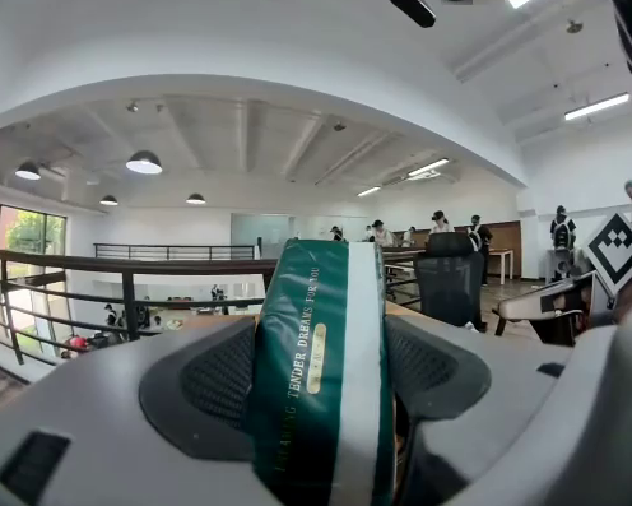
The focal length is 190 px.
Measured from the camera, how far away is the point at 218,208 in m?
5.674

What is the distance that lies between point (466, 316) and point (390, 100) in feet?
5.963

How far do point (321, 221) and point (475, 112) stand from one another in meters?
5.433

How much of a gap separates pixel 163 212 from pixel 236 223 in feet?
7.820

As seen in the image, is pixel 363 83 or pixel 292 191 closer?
pixel 363 83

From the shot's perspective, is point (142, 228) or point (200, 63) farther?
point (142, 228)

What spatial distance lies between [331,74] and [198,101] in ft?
10.283

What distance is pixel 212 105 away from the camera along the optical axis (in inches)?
109.22

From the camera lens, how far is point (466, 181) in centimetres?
418.6

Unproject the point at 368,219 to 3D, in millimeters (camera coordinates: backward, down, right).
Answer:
(-7087, -1240, 2020)

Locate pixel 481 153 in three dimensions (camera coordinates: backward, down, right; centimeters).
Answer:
(-180.8, -121.6, 215.0)

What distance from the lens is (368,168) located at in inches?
212.62

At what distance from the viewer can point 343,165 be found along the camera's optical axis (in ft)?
16.958

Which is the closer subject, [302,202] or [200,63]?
[200,63]

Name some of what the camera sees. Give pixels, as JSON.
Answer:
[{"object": "packet", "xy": [323, 381]}]

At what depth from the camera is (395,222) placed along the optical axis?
6292 millimetres

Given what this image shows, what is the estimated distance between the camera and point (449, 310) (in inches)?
45.13

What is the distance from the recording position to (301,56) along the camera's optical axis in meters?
1.014
